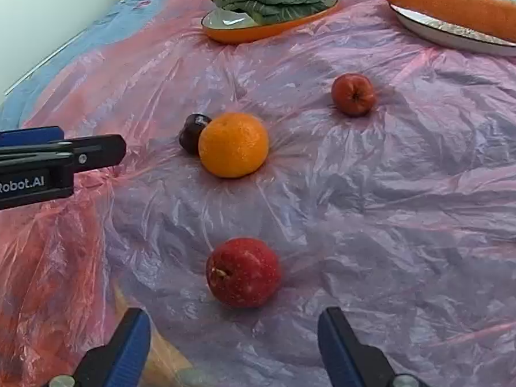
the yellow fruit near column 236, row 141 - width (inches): 2
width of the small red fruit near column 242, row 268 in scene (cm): 3
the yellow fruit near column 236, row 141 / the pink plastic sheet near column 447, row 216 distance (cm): 13
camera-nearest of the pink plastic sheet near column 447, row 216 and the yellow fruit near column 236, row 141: pink plastic sheet
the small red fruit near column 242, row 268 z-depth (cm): 16
